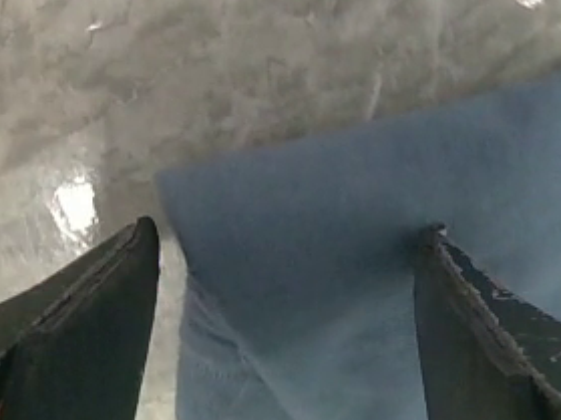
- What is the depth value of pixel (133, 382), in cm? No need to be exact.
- 14 cm or so.
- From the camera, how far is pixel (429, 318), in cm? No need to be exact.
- Depth: 13 cm.
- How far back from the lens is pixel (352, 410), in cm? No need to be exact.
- Depth: 18 cm.
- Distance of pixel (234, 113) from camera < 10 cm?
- No
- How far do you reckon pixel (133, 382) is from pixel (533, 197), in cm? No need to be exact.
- roughly 9 cm
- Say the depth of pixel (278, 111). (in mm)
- Maybe 157 mm.
